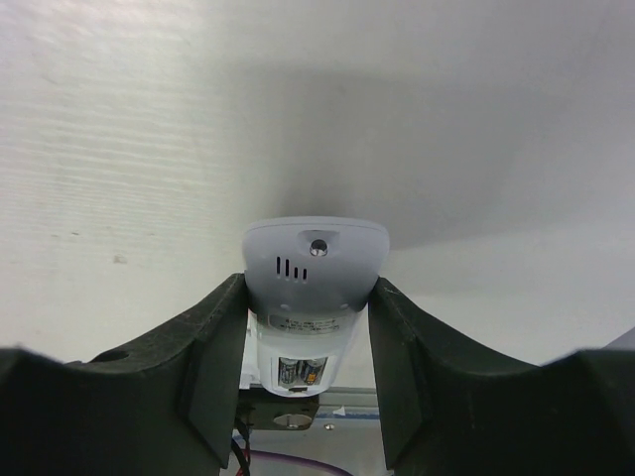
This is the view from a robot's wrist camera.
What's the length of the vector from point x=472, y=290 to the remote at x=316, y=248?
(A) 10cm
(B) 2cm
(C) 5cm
(A) 10cm
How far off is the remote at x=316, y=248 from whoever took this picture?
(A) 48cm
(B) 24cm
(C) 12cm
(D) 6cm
(C) 12cm
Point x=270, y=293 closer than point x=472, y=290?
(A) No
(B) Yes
(B) Yes
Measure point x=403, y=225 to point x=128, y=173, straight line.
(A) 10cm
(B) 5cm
(A) 10cm
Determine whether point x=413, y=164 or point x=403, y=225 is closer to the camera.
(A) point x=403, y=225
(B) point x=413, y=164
(B) point x=413, y=164
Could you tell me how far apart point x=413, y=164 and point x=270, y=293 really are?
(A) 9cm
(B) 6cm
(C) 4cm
(B) 6cm
